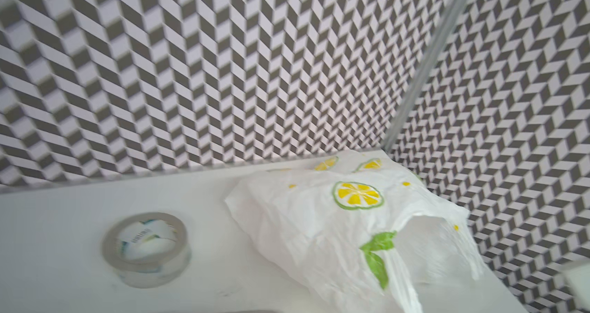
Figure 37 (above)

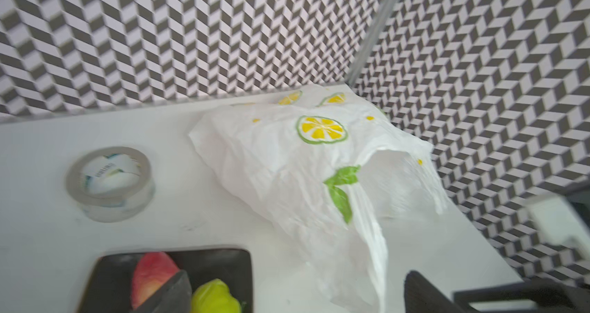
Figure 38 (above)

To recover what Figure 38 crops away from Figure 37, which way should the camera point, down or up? up
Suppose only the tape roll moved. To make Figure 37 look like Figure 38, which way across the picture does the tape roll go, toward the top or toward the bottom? toward the top
